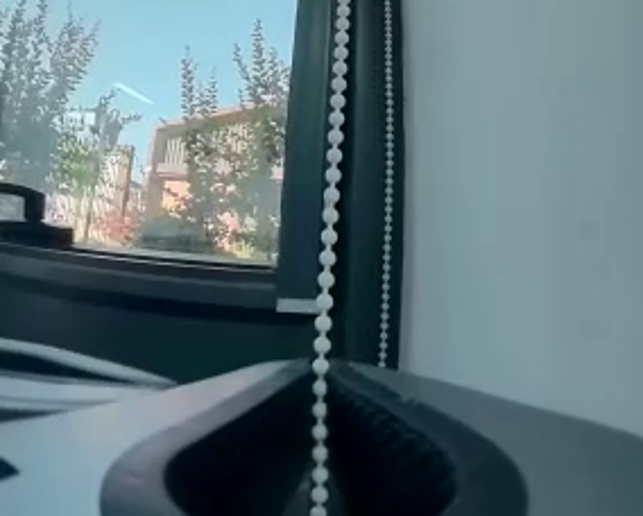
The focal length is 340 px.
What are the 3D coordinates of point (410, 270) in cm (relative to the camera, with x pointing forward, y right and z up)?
(20.6, 5.4, -0.8)

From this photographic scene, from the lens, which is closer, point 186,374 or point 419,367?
point 419,367

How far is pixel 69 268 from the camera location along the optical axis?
0.24 m

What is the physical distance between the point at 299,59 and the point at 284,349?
228 mm

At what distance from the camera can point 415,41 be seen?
7.56 inches

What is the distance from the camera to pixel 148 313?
0.25 m

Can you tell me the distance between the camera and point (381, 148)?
211 mm

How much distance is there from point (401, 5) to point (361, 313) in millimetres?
225

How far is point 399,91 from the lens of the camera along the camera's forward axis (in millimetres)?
213

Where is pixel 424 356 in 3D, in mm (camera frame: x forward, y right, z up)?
(182, 55, -54)

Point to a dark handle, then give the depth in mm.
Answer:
[35,211], 339 mm

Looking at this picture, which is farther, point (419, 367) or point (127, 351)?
point (127, 351)

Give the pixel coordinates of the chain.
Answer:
(333, 123)

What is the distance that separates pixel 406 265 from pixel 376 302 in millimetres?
29

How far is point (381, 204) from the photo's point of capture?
21.2 cm

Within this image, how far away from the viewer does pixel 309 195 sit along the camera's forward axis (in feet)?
0.81

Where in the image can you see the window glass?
[141,75]

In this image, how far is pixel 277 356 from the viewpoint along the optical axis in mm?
261

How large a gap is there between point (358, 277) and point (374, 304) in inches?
0.77
